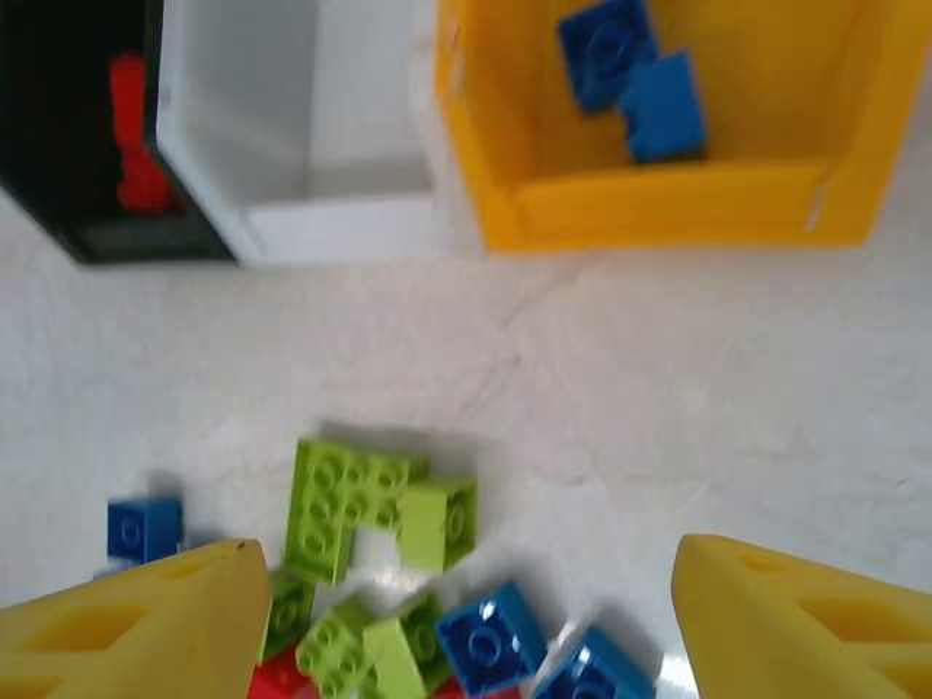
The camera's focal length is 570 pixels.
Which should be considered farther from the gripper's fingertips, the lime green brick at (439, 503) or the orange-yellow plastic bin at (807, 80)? The orange-yellow plastic bin.
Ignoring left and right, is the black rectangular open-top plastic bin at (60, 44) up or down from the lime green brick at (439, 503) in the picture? Up.
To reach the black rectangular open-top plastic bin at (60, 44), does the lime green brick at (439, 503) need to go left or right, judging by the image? Left.
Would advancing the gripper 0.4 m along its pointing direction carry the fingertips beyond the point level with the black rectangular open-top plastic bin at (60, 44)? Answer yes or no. Yes.
